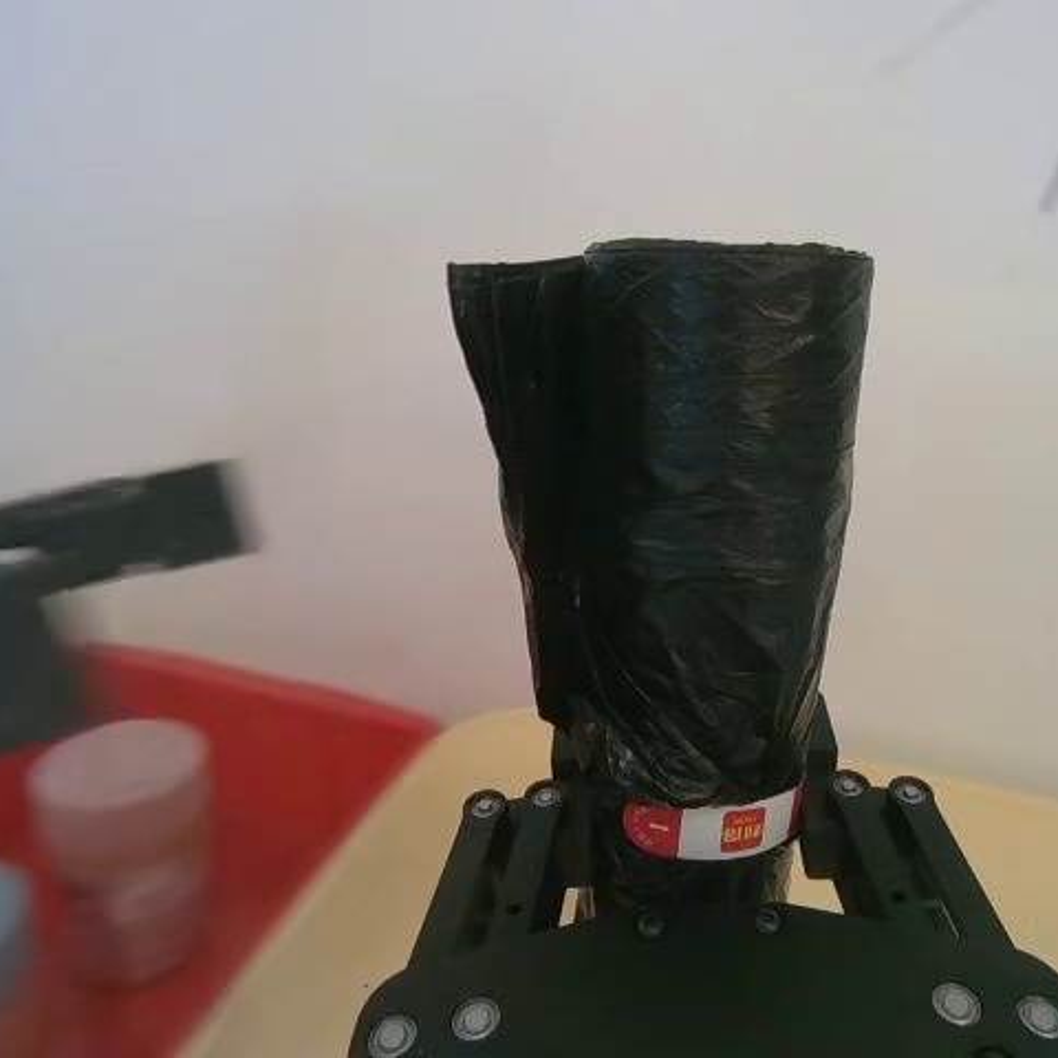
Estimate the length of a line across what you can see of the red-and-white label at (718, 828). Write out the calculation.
Actual span ≈ 2.7 cm
Opposite edges: (628, 837), (796, 821)
Apparent span = √((796 − 628)² + (837 − 821)²) = 169 px
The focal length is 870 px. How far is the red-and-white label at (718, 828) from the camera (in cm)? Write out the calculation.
Depth = focal length × actual span ÷ apparent span = 870 × 2.7 ÷ 169 = 13.9 cm
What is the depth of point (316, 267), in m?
0.392
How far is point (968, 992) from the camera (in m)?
0.101
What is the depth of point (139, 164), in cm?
39.0
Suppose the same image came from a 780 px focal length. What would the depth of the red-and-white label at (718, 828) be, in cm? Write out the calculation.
Depth = focal length × actual span ÷ apparent span = 780 × 2.7 ÷ 169 = 12.5 cm
